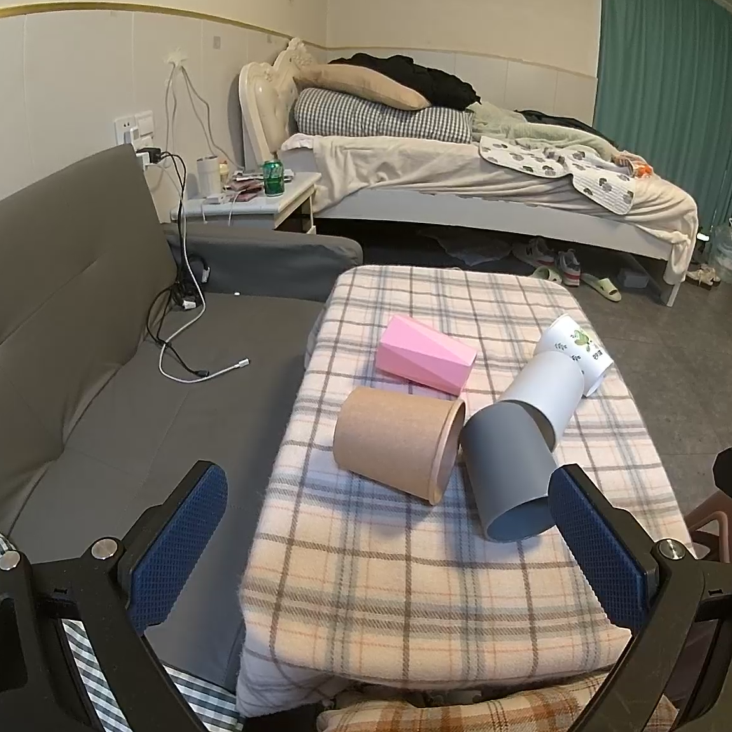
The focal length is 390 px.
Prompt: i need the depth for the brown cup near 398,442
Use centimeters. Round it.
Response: The depth is 28 cm.

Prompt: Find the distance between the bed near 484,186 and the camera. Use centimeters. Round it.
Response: It's 148 cm away.

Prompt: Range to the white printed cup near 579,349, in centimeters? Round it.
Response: The camera is 40 cm from the white printed cup near 579,349.

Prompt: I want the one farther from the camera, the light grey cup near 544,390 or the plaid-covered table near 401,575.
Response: My answer is the light grey cup.

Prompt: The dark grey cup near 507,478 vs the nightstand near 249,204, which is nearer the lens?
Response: The dark grey cup is closest.

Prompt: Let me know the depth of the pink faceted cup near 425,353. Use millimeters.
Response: Maybe 398 mm.

